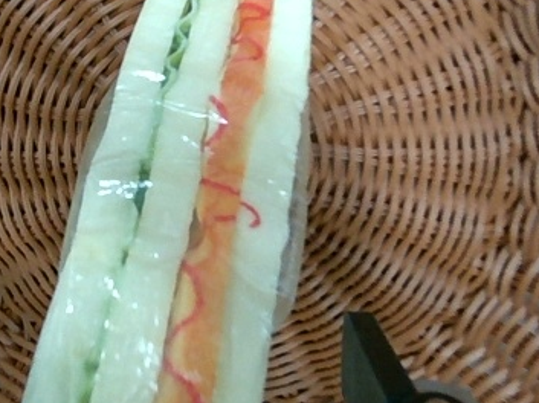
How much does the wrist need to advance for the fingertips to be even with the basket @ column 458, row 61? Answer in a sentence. The along-axis distance from the fingertips to the basket works out to 2 inches.
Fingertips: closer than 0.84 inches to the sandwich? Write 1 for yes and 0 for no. 0
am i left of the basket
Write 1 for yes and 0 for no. 1
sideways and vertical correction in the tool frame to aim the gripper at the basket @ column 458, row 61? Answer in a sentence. The alignment correction needed for the basket @ column 458, row 61 in gripper coordinates is 4 inches right and 3 inches up.
